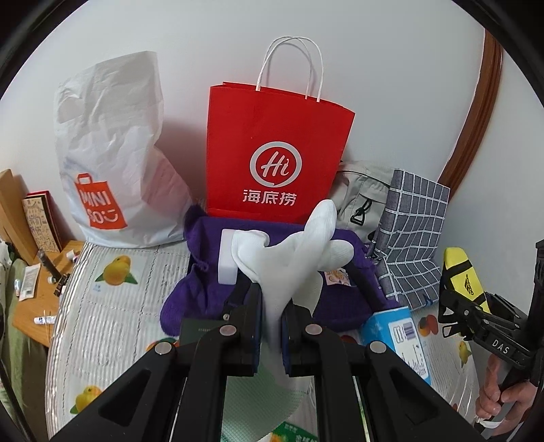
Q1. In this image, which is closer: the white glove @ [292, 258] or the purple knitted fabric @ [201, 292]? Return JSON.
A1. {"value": "white glove"}

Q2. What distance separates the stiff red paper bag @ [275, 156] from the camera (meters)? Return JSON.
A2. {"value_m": 0.315}

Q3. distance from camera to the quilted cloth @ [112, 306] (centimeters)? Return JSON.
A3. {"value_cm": 25.2}

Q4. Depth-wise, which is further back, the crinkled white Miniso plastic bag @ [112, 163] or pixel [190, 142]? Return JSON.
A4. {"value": "pixel [190, 142]"}

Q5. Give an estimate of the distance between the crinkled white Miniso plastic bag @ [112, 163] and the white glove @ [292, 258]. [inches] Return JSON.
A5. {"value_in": 9.6}

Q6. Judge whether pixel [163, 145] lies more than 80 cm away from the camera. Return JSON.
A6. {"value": false}

